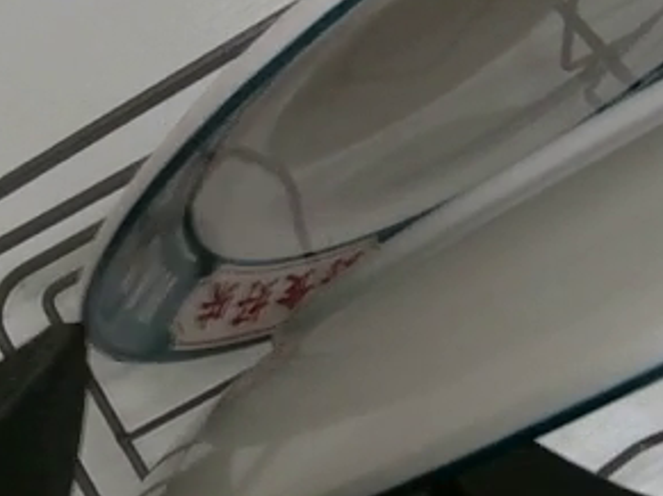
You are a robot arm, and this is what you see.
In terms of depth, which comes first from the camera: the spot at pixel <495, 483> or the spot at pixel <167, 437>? the spot at pixel <495, 483>
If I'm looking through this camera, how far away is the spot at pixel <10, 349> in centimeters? 26.4 cm
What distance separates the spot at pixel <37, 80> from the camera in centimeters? 26.0 cm
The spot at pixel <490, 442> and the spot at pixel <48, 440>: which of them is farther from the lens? the spot at pixel <48, 440>
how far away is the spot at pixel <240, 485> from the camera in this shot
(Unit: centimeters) 8.8 cm
